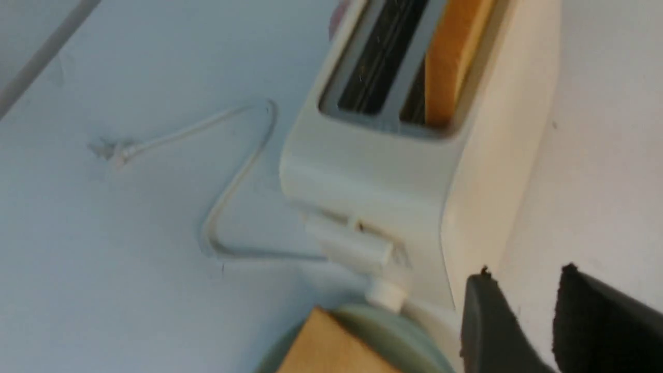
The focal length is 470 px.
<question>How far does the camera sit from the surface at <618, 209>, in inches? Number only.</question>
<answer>14.8</answer>
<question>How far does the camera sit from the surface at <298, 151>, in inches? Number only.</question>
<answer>11.4</answer>
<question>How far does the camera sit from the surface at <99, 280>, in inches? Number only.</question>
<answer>20.3</answer>
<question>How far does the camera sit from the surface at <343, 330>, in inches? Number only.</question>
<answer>14.4</answer>
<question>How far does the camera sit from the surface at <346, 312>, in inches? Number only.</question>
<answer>15.1</answer>
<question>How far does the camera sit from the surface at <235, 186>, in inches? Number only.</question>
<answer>20.3</answer>
